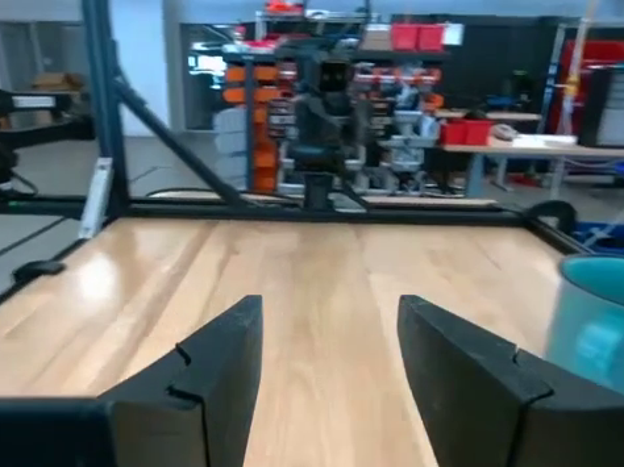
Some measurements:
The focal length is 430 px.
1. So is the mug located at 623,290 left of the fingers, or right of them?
right
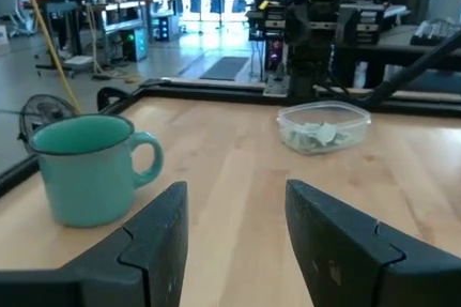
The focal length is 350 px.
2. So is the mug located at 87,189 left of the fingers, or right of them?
left
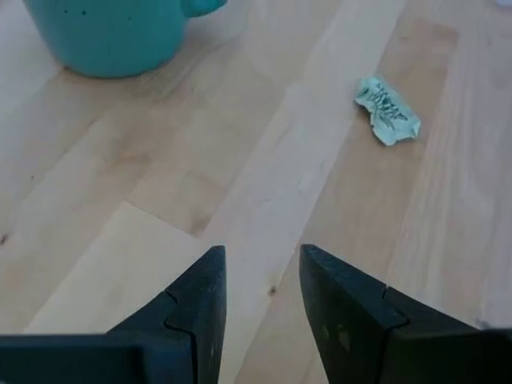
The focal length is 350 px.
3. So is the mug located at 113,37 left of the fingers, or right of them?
left
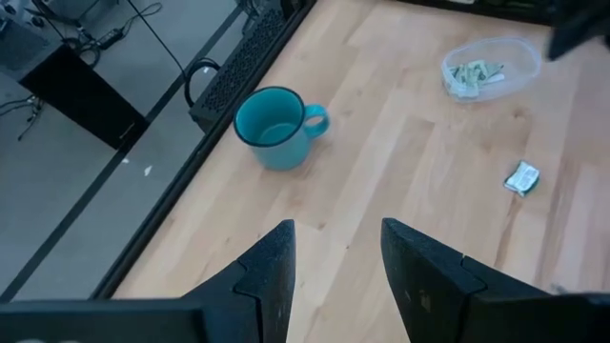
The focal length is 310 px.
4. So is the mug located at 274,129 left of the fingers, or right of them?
left
